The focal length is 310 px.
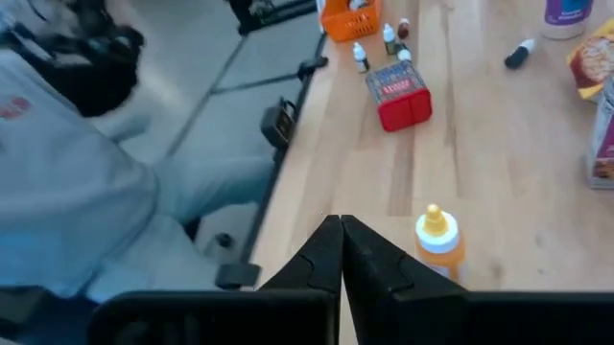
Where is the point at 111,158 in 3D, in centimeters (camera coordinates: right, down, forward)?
(-50.1, -4.0, 78.3)

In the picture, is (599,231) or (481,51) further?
(481,51)

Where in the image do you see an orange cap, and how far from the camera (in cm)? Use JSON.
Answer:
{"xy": [440, 241], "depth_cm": 20.7}

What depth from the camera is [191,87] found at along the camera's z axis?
291.2 cm

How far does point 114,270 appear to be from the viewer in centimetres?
76.9

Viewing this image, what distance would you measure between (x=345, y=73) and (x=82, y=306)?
87.8 cm

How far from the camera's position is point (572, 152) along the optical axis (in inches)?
11.97

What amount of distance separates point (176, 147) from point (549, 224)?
241.8cm

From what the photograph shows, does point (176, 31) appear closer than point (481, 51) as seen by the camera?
No

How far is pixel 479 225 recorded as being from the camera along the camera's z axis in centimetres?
29.7

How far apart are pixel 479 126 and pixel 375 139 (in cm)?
12.5

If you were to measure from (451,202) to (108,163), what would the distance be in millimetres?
789

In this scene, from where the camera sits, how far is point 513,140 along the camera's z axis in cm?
33.7

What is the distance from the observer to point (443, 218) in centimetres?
20.3

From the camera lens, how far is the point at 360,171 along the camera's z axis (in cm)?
39.6

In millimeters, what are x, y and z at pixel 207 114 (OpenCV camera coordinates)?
(-800, -474, 2454)

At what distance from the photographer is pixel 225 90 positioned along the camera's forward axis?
2.59 m
